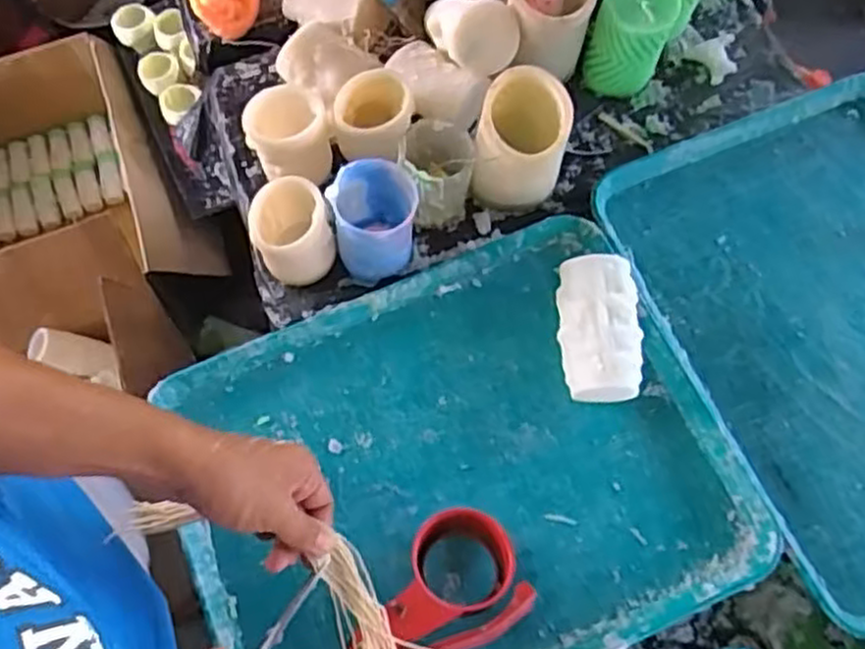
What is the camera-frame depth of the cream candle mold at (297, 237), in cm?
68.0
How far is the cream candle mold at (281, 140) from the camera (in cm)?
71.3
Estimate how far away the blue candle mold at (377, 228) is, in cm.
67.8
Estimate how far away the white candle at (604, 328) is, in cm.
65.2
